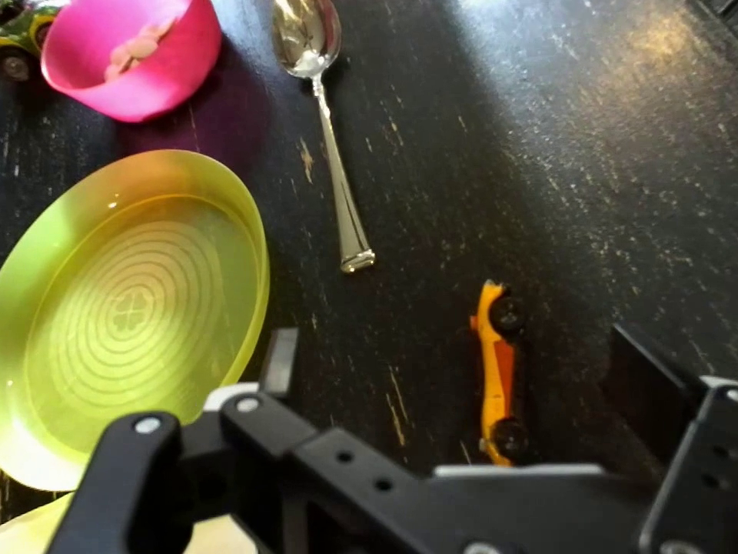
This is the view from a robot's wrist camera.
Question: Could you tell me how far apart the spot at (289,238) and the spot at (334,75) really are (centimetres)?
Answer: 11

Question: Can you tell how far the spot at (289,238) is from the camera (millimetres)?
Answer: 296

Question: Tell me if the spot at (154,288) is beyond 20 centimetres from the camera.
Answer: Yes

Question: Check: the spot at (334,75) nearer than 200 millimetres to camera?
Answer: No

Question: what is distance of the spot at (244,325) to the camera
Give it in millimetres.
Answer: 279

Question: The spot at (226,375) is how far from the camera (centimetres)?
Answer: 27

